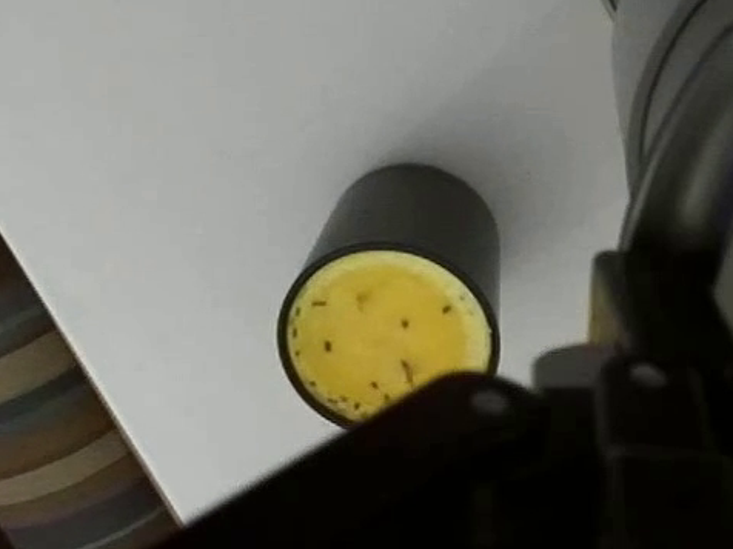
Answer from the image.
> Along the viewing direction, how far away is the surface at <462, 149>, in centimeters?
Around 52.5 centimeters
> Does the surface at <321, 352> lie farther from the camera than the handle at <730, 88>?
Yes
> Please report the distance between the lens and the surface at <220, 242>. Report lengths in centimeters.
Around 56.5 centimeters
> Could you estimate how far the surface at <210, 23> is from the camera, in centimeters?
Around 51.7 centimeters
> In this picture, how far from the camera is the surface at <45, 411>, in centimeters?
Around 69.3 centimeters
> distance the handle at <730, 88> and the surface at <164, 214>
Report lengths in centimeters.
Around 42.8 centimeters
> In this image, which is closer: the surface at <119, 469> or the surface at <164, 214>?
The surface at <164, 214>
